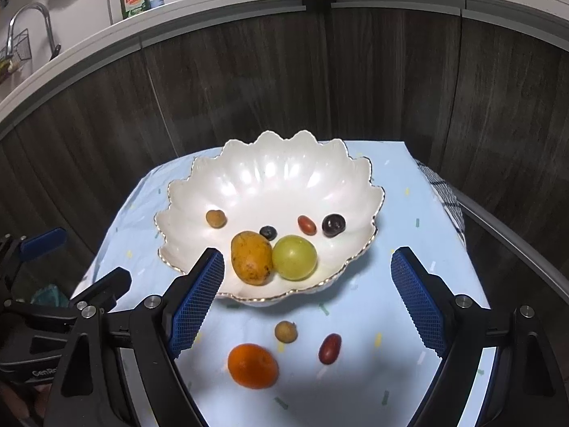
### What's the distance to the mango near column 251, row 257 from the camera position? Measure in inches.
Approximately 9.8 in

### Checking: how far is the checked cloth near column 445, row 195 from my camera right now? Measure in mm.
Approximately 345 mm

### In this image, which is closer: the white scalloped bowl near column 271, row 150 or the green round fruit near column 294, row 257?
The green round fruit

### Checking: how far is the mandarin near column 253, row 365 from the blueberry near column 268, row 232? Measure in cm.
Approximately 17.1 cm

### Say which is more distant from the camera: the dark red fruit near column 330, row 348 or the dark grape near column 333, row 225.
The dark grape

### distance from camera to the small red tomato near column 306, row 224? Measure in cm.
Approximately 31.0 cm

